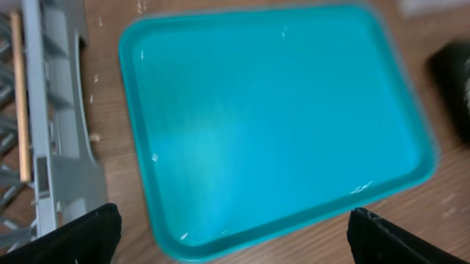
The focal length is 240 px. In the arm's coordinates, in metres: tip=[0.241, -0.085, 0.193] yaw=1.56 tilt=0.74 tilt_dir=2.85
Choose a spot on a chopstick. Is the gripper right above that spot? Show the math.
Chopstick: pixel (22, 110)
Where the gripper would land: (192, 201)
Offset right in the image: about -0.171 m
Offset up in the image: about 0.084 m
Image right, in the arm's axes = (cos(yaw), sin(yaw)) = (cos(1.56), sin(1.56)) = (0.011, 1.000)
Image up, in the arm's axes = (-sin(yaw), cos(yaw)) = (-1.000, 0.011)
Move = offset right * image right + offset up * image up = -0.171 * (0.011, 1.000) + 0.084 * (-1.000, 0.011) = (-0.086, -0.170) m
New position = tip + move = (0.241, -0.085) + (-0.086, -0.170) = (0.155, -0.255) m
Length of the move = sqrt((-0.086)^2 + (-0.170)^2) = 0.191 m
Lined up (within 0.02 m)? 0.191 >= 0.02, so no
